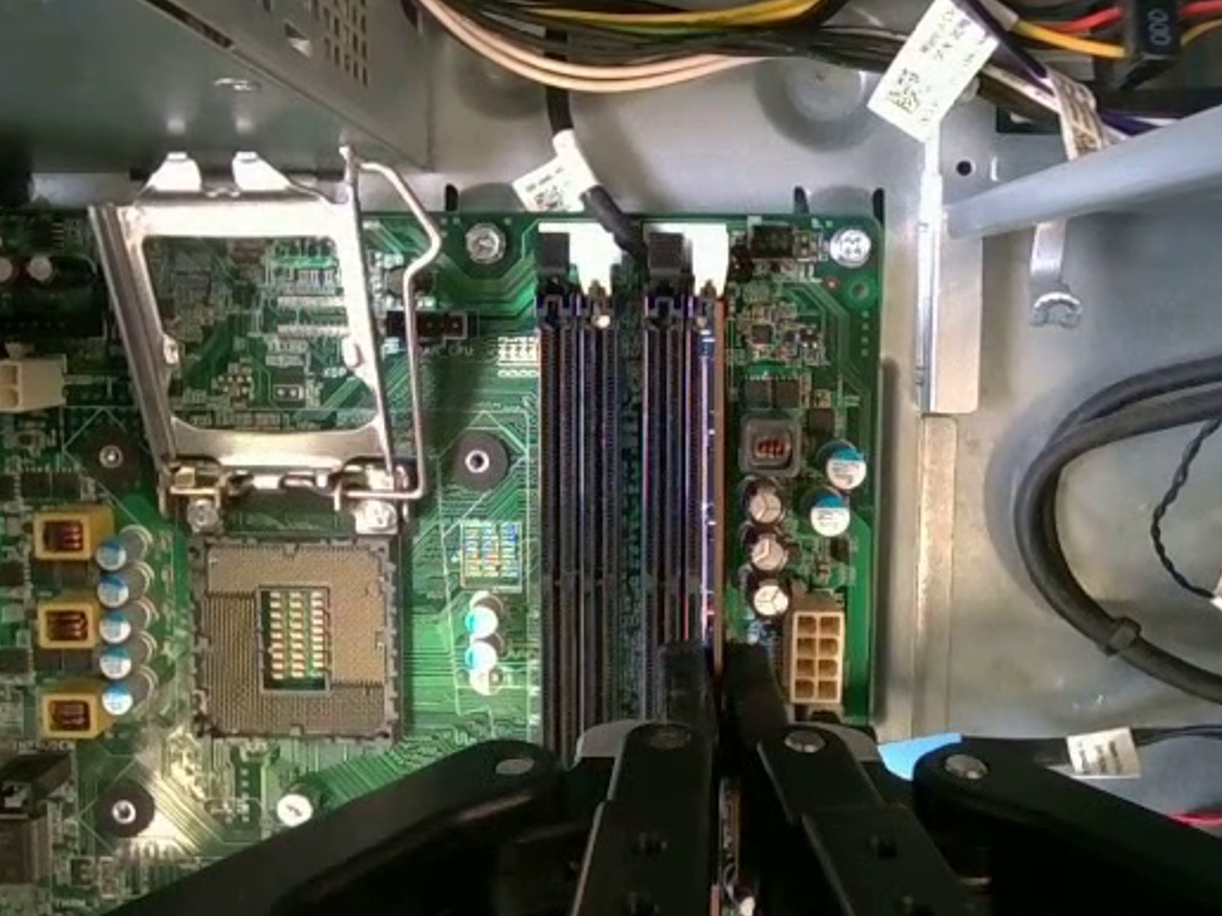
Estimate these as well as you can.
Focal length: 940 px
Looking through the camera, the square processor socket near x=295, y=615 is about 19.1cm away.
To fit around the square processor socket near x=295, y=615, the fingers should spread 3.8cm.
